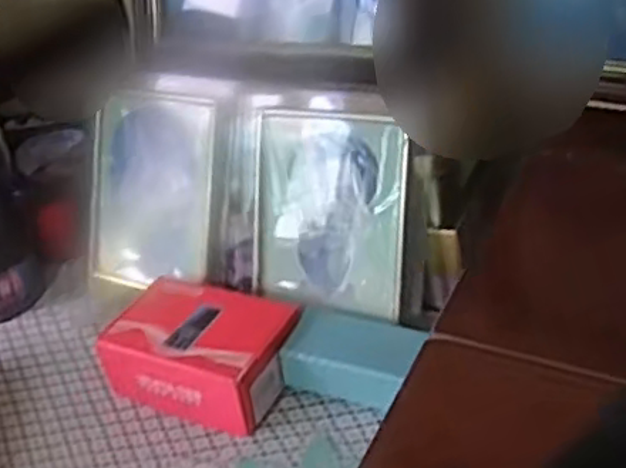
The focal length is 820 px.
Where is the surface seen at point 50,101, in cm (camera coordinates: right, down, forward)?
(-27.3, -13.8, 85.6)

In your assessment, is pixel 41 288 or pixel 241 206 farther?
pixel 41 288

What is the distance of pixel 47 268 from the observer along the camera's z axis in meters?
0.896

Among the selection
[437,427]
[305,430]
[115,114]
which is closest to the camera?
[437,427]

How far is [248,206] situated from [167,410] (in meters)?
0.185

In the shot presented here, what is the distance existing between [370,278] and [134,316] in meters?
0.201

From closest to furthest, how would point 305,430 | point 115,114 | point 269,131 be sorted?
point 305,430, point 269,131, point 115,114

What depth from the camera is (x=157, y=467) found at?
629 mm

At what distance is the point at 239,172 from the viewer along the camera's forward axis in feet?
2.373

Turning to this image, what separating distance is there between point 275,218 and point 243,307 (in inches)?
3.42

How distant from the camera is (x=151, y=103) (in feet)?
2.476

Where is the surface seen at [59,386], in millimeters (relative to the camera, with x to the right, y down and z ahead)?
(-221, 132, 725)

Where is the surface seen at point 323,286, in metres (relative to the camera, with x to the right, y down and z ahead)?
(0.009, 0.045, 0.701)

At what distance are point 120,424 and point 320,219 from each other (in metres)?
0.233

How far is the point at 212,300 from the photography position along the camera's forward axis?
2.272 feet

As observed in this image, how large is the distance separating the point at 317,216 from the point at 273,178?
2.07 inches

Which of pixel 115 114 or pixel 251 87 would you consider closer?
pixel 251 87

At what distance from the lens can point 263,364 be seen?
2.078 feet

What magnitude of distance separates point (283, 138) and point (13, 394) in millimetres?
324

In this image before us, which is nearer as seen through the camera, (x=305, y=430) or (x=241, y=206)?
(x=305, y=430)

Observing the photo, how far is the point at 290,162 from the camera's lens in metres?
0.698

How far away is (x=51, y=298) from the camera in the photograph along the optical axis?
0.839 metres

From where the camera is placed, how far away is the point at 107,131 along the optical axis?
78.6 cm
